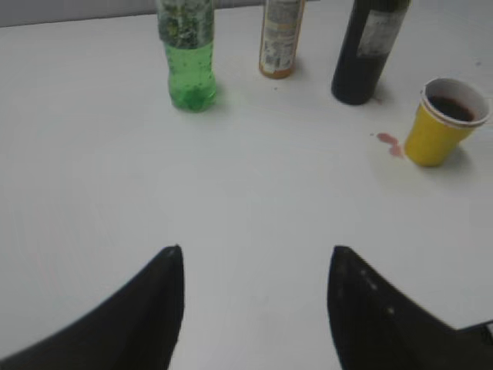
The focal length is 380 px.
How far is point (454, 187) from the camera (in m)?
0.427
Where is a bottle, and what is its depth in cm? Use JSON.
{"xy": [368, 50], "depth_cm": 43.8}
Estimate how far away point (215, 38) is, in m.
0.577
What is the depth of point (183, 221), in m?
0.378
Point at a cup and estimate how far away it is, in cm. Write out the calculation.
Pixel: (445, 124)
Endpoints: (419, 100), (460, 142)
Size in pixels = sqrt((460 - 419)^2 + (142 - 100)^2) = 59 px
True size: about 6.0 cm
Depth = focal length * true size / size in pixels = 380 * 6.0 / 59 = 38.6 cm
